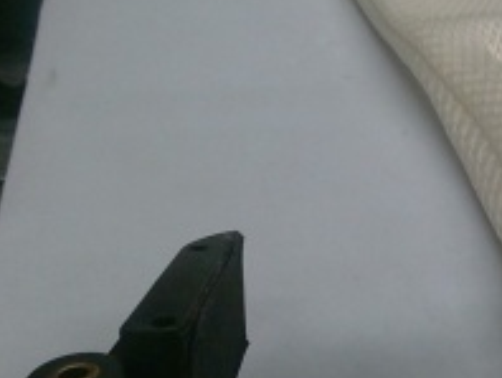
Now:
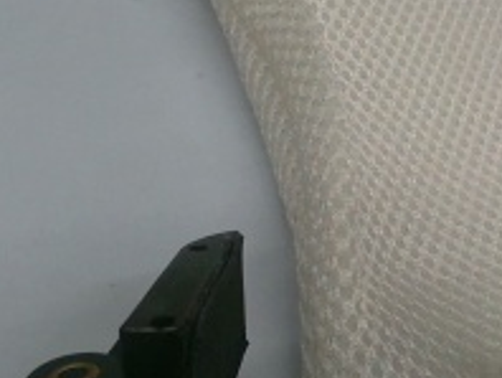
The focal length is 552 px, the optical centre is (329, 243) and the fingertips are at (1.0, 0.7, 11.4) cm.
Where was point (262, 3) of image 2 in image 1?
[470, 73]
